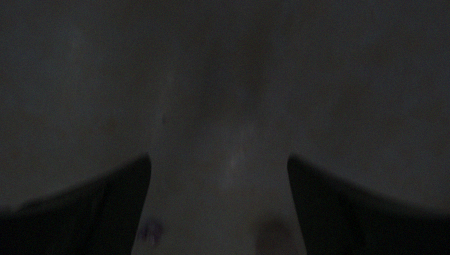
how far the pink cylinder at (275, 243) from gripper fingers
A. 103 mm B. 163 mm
B.
